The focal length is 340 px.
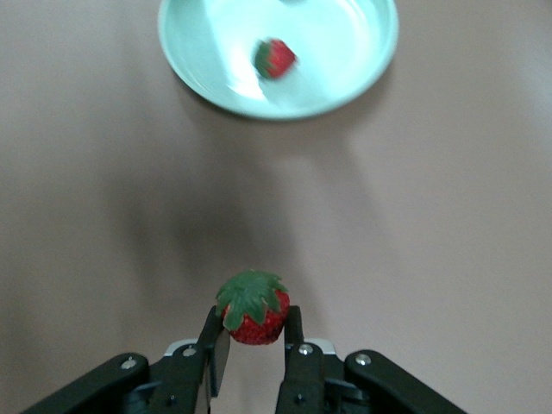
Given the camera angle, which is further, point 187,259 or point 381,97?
point 381,97

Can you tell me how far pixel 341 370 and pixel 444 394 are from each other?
0.479 feet

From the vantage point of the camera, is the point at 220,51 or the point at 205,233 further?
the point at 220,51

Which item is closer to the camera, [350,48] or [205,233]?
[205,233]

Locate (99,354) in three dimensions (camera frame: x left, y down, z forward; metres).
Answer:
(0.119, 0.097, 0.220)

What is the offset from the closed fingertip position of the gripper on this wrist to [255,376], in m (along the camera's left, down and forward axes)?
(0.004, 0.050, 0.052)

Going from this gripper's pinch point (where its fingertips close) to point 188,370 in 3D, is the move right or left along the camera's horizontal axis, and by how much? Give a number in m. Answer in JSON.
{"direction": "left", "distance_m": 0.019}

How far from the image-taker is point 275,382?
21.4 centimetres

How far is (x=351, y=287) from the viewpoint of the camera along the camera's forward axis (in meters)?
0.23

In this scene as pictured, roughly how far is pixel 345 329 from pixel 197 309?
0.334 feet

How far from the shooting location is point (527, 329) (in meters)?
0.22

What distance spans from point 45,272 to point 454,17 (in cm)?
40.3

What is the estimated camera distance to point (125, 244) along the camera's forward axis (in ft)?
0.79

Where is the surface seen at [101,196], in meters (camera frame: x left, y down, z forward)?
(0.135, -0.009, 0.253)

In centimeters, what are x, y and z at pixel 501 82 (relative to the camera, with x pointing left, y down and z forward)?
(-19.1, -10.8, 28.3)

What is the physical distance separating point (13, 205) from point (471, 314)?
342 mm

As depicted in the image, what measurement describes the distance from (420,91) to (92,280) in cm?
29.7

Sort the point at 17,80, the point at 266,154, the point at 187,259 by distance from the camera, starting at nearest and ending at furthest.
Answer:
the point at 187,259 → the point at 266,154 → the point at 17,80

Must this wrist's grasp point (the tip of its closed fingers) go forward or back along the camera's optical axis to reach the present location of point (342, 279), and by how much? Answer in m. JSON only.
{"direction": "forward", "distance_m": 0.071}

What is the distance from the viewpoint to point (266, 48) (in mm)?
259

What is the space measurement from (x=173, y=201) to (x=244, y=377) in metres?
0.13

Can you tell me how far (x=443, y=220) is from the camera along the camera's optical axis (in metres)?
0.25

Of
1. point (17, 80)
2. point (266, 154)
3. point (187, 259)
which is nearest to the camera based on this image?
point (187, 259)

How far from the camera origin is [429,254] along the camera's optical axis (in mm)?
239

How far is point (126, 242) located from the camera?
0.24 meters

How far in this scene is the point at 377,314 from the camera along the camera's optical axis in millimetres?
227

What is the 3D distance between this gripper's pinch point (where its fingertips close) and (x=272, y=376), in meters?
0.07
